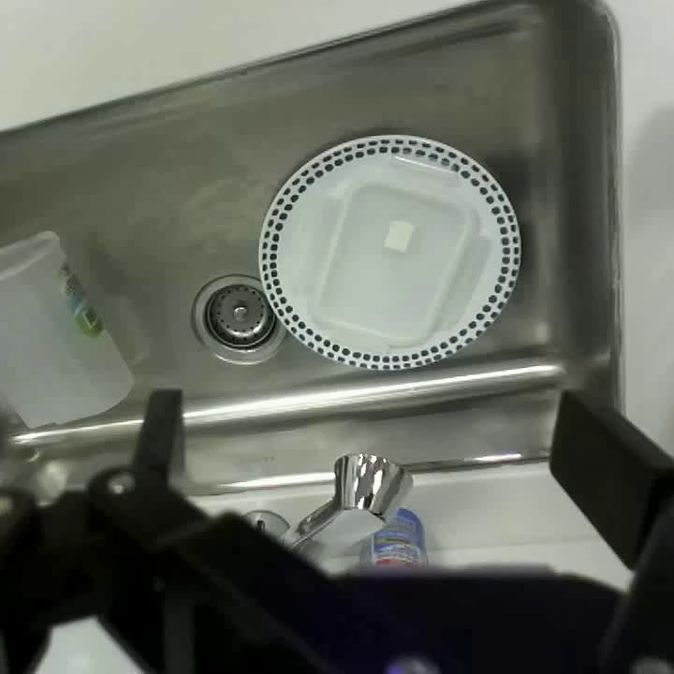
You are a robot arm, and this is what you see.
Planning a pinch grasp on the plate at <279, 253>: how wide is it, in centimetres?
Somewhere near 26.8 cm.
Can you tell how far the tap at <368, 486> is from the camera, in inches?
19.6 in, roughly.
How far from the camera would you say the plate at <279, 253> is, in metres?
Roughly 0.750 m.
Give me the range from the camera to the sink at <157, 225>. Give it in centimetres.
About 76.4 cm from the camera.
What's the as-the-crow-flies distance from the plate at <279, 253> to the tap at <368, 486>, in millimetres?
~327 mm
